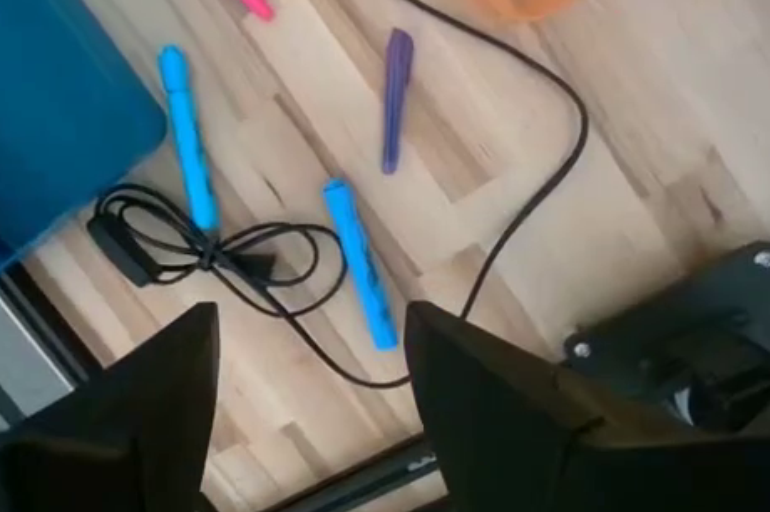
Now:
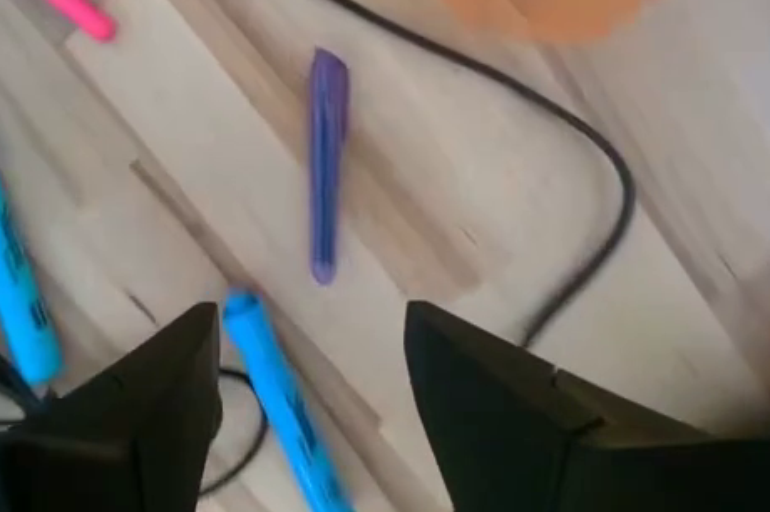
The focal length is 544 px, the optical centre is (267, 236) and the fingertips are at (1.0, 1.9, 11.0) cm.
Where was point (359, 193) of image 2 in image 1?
[414, 119]
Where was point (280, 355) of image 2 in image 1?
[357, 220]
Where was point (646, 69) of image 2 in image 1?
[599, 43]
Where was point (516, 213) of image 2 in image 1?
[515, 137]
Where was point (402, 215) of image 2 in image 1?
[441, 134]
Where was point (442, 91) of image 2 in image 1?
[472, 57]
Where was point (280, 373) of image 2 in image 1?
[356, 233]
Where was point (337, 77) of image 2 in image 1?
[406, 47]
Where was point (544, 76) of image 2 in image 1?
[534, 46]
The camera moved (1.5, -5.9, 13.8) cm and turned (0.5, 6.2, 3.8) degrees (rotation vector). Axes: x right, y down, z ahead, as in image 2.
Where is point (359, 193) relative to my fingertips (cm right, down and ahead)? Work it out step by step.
In image 1: (414, 119)
Lens distortion: small
Without the rotation = (414, 119) rotated by (-0.5, -6.2, -3.8) degrees = (345, 119)
Disparity in y = 119 - 193 = -74 px
Pixels from centre = 119 - 236 = -117 px
Depth = (focal length * move down - pixels from centre * move ahead) / disparity = (544 * (-5.9) - (-117) * 13.8) / (-74) = (-3209.6 - (-1614.6)) / (-74) = -1595 / (-74) = 21.6 cm
Right of the camera = (x - centre x) * depth / focal length = (359 - 267) * 21.6 / 544 = 3.7 cm
Down from the camera = (y - centre y) * depth / focal length = (193 - 236) * 21.6 / 544 = -1.7 cm
From the fingertips = (right, down, depth) - fingertips = (3.7, -1.7, 21.6) - (1.0, 1.9, 11.0) = (2.7, -3.6, 10.6) cm
Would the fingertips close on that exact spot? no
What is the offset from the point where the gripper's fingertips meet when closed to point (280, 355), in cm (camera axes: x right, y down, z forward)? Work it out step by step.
In image 1: (357, 220)
Lens distortion: small
Without the rotation = (357, 220) rotated by (-0.5, -6.2, -3.8) degrees = (296, 221)
Disparity in y = 221 - 355 = -134 px
Pixels from centre = 221 - 236 = -15 px
Depth = (focal length * move down - pixels from centre * move ahead) / disparity = (544 * (-5.9) - (-15) * 13.8) / (-134) = (-3209.6 - (-207)) / (-134) = -3002.6 / (-134) = 22.4 cm
Right of the camera = (x - centre x) * depth / focal length = (280 - 267) * 22.4 / 544 = 0.5 cm
Down from the camera = (y - centre y) * depth / focal length = (355 - 236) * 22.4 / 544 = 4.9 cm
From the fingertips = (right, down, depth) - fingertips = (0.5, 4.9, 22.4) - (1.0, 1.9, 11.0) = (-0.5, 3.0, 11.4) cm
Would the fingertips close on that exact spot? no
